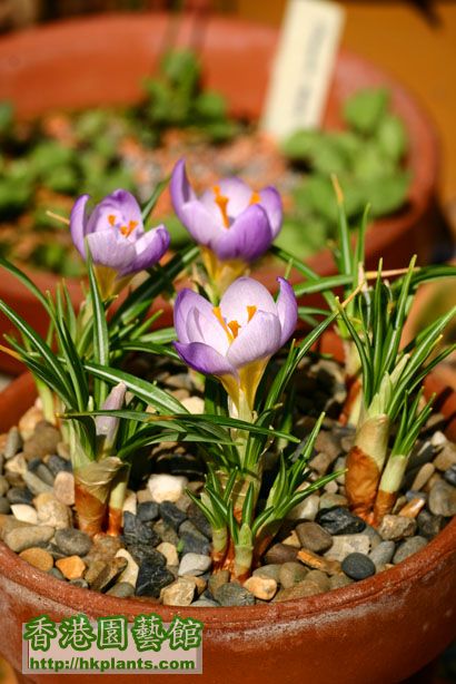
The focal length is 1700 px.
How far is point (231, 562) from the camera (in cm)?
50.3
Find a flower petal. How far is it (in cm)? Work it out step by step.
Position in the image: (287, 310)
Edges: (283, 277), (286, 341)
Size in pixels = √((286 − 283)² + (341 − 277)²) = 64 px
Actual size ≈ 1.7 cm
Distance from the camera = focal length × actual size / size in pixels = 1700 × 1.7 / 64 = 45.2 cm
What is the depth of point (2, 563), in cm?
48.0
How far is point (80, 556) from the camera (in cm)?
50.8
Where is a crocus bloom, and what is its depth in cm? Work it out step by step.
Position in the image: (235, 333)
Edges: (185, 361), (295, 300)
Size in pixels = √((295 − 185)² + (361 − 300)²) = 126 px
Actual size ≈ 3.5 cm
Distance from the camera = focal length × actual size / size in pixels = 1700 × 3.5 / 126 = 47.2 cm
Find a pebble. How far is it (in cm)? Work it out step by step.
Position in the image: (339, 521)
Edges: (317, 516), (364, 527)
Size in pixels = √((364 − 317)² + (527 − 516)²) = 48 px
Actual size ≈ 1.5 cm
Distance from the camera = focal length × actual size / size in pixels = 1700 × 1.5 / 48 = 53.1 cm
